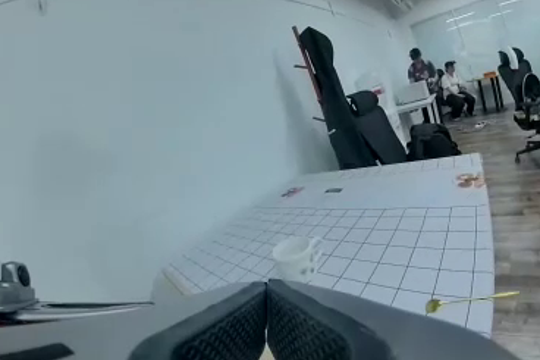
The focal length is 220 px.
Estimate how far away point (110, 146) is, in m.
0.796
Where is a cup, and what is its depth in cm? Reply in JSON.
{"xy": [295, 259], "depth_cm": 47.5}
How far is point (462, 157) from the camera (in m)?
0.758
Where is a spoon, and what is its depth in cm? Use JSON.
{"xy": [435, 306], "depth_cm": 29.8}
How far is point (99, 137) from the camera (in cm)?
76.6
